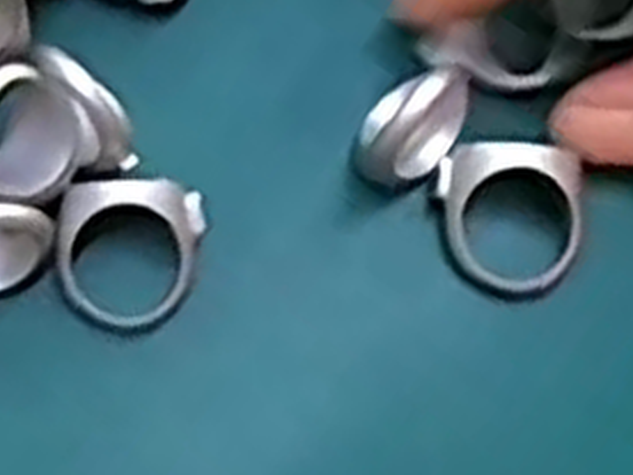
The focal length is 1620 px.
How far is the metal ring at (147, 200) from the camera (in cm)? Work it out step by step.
Opposite edges: (131, 177), (131, 332)
True span ≈ 2.3 cm
Span in the image = 332 - 177 = 155 px
Depth = focal length · true span / span in the image = 1620 · 2.3 / 155 = 24.0 cm
